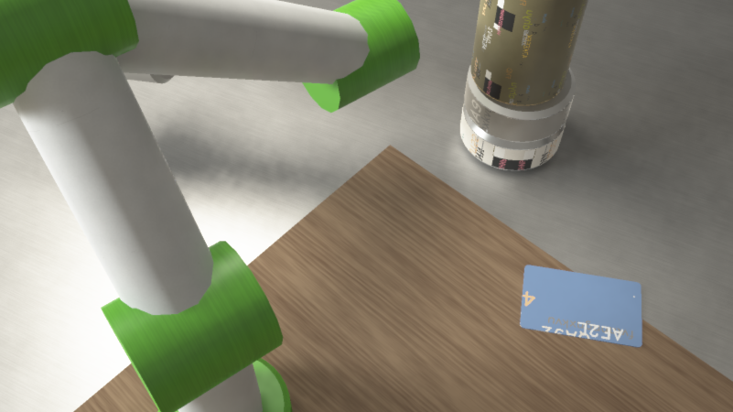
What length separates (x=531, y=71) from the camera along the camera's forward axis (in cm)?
57.6

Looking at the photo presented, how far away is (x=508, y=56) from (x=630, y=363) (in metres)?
0.232

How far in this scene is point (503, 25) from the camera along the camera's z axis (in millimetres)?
552

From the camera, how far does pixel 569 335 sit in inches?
22.51

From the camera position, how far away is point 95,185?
1.161 ft

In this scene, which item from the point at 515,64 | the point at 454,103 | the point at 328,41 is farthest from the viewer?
the point at 454,103

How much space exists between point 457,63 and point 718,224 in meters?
0.265

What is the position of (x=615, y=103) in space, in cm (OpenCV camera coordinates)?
(22.1, -9.1, 70.8)

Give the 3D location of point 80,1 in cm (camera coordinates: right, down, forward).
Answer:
(-11.8, -8.4, 32.6)

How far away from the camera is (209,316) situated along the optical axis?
0.386m

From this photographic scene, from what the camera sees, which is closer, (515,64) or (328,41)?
(328,41)

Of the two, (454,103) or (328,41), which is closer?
(328,41)

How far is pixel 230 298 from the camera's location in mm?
390

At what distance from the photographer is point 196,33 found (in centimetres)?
40.1

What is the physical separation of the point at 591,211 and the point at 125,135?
40.5 cm

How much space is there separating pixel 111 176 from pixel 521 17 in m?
0.308

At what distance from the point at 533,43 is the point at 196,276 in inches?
11.76

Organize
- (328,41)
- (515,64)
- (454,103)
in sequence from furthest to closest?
(454,103), (515,64), (328,41)

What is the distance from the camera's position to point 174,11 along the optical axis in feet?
1.271

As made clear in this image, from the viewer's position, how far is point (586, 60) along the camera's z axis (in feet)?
2.425

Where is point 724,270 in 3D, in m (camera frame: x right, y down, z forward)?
(0.270, 0.049, 0.606)

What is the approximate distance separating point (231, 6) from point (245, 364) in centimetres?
19.0
